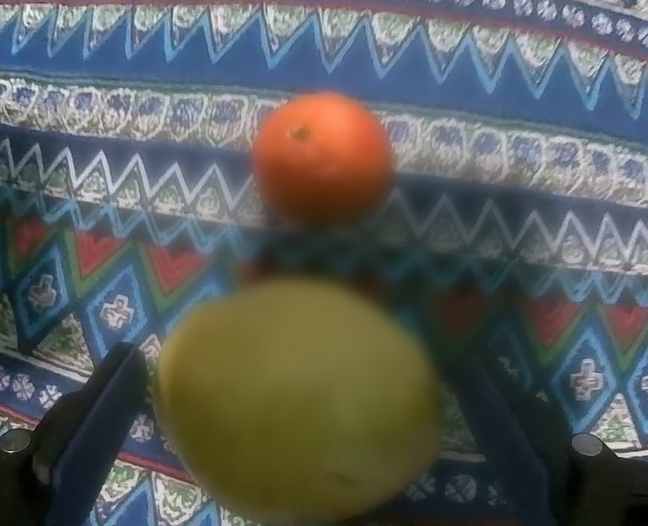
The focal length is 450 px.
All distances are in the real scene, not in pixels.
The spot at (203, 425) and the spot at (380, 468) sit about 4.3 centimetres from each other.
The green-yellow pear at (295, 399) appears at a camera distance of 9.4 centimetres.
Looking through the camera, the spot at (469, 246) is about 16.1 centimetres away.
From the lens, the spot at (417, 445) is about 10.2 centimetres away.
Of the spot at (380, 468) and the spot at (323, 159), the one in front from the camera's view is the spot at (380, 468).
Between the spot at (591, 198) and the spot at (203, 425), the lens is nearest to the spot at (203, 425).
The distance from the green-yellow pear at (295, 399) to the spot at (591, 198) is 14.3 centimetres.
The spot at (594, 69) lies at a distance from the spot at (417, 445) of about 17.9 centimetres.
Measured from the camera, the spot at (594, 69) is 16.6 centimetres away.
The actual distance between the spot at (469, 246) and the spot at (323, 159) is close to 6.8 centimetres.
